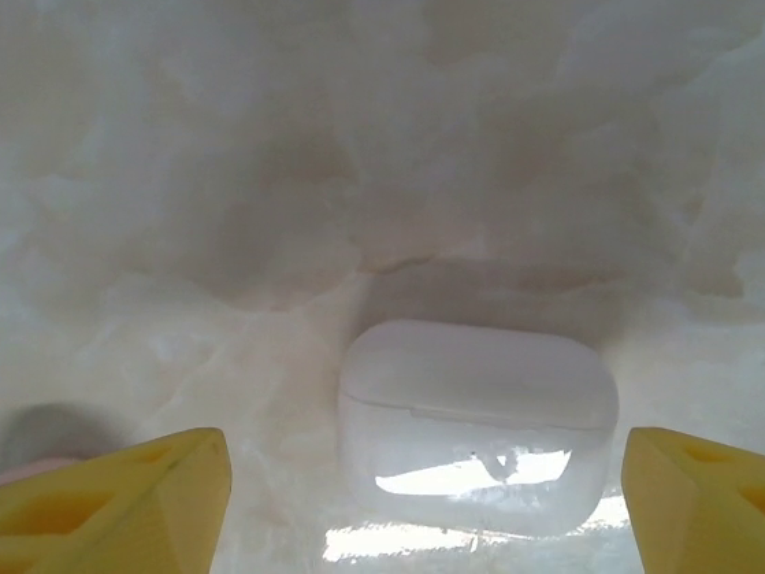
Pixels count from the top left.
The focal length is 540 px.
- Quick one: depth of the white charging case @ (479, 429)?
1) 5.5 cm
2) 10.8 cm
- 2) 10.8 cm
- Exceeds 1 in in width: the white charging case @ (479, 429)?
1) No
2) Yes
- 2) Yes
